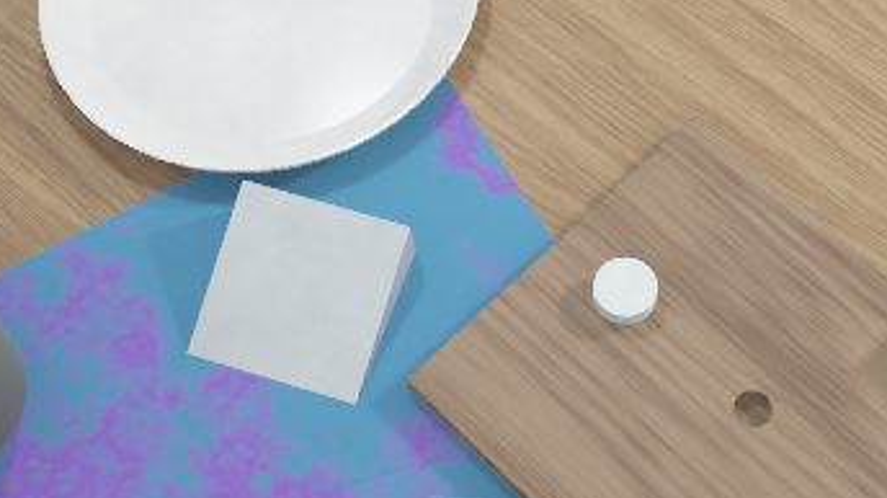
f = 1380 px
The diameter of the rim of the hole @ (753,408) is 2 cm.
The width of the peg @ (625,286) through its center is 3 cm.
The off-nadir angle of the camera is 26 deg.
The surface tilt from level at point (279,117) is 0 deg.
